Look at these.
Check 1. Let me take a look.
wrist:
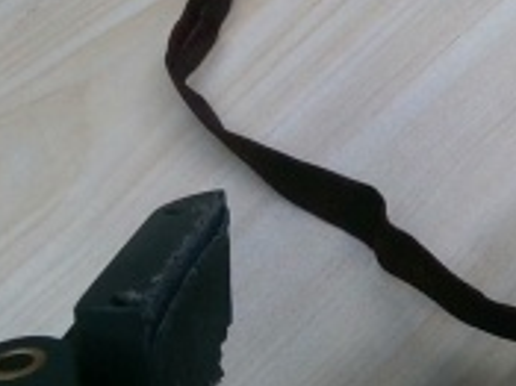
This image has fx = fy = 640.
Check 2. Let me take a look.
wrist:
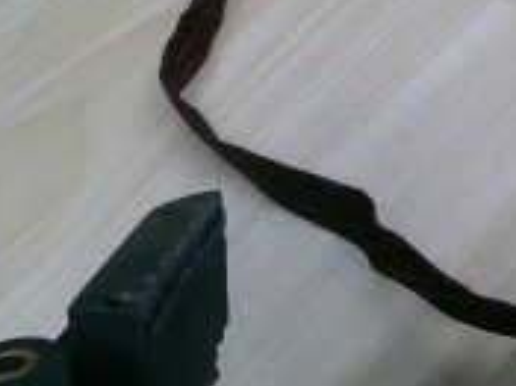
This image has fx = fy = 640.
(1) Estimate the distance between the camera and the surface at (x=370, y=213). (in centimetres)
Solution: 14.8
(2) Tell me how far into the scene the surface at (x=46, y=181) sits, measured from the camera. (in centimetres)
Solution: 17.7
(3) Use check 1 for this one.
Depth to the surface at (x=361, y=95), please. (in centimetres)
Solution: 16.2
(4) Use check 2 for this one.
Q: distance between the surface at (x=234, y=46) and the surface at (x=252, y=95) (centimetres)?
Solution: 1.8
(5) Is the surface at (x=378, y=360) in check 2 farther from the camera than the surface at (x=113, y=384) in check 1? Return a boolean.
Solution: true
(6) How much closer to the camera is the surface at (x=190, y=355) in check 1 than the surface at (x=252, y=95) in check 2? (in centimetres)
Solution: 9.3
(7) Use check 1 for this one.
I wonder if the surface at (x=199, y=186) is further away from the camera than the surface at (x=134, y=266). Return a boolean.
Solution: true
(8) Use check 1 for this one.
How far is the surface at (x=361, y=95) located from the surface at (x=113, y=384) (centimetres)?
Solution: 11.0
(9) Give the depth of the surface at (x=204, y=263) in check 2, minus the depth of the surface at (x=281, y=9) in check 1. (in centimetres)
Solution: -8.4
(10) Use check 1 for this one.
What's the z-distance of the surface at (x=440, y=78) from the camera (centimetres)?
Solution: 16.0
